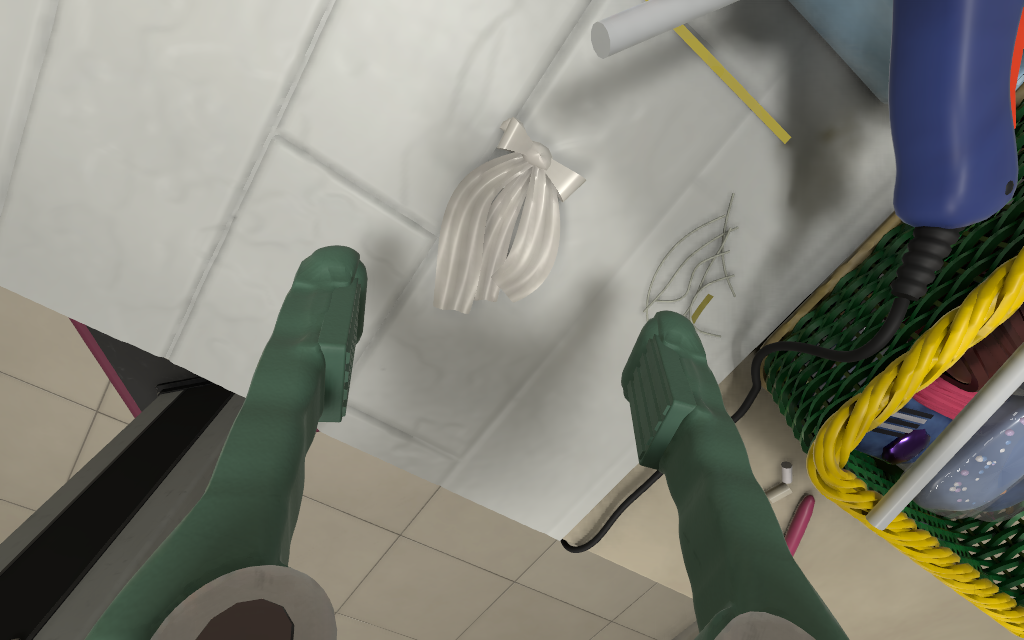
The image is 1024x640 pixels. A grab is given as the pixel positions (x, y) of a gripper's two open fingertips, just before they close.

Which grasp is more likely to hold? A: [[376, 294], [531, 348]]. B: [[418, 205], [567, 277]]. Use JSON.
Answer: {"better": "B", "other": "slips"}

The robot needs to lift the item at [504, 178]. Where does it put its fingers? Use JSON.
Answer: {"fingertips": [[418, 205], [579, 247]]}

